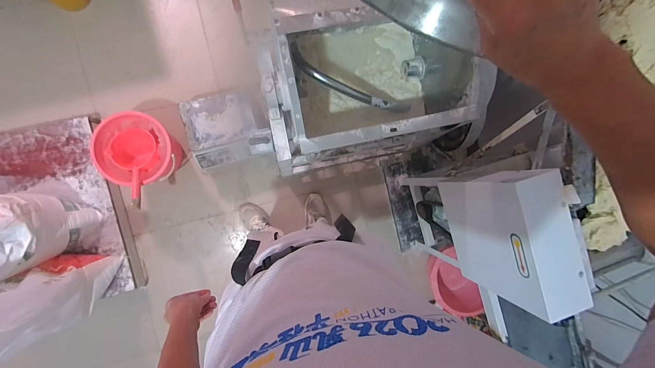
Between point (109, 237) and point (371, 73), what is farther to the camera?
point (109, 237)

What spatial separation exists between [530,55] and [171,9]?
5.999ft

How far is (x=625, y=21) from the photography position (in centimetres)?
55.3

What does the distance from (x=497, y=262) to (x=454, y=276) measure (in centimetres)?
97.9

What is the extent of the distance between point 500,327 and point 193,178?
157.7 centimetres

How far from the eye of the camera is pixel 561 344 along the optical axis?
49.55 inches

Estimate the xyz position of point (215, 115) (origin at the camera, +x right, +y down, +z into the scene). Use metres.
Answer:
(-0.535, -0.327, 1.332)

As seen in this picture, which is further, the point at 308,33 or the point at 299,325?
the point at 308,33

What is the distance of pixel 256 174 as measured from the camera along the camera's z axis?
1.542 m

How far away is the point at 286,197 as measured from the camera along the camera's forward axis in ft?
5.136

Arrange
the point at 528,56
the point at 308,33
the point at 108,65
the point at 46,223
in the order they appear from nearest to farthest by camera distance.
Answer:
the point at 528,56, the point at 308,33, the point at 46,223, the point at 108,65

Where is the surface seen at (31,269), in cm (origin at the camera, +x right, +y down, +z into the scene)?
(-121.0, 34.9, 114.2)

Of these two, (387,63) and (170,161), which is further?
(170,161)

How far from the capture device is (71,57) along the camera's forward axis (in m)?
1.443

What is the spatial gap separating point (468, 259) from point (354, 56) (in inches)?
33.23

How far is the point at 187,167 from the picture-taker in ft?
4.846

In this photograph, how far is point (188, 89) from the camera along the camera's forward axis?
1506mm

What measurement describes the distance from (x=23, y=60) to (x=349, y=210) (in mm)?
1856

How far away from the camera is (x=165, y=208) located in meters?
1.469

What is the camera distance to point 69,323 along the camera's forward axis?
1151 mm

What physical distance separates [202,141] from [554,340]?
1.849m

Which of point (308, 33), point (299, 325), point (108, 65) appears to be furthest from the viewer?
point (108, 65)

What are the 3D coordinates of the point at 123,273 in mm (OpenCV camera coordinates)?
(-996, 439, 1363)
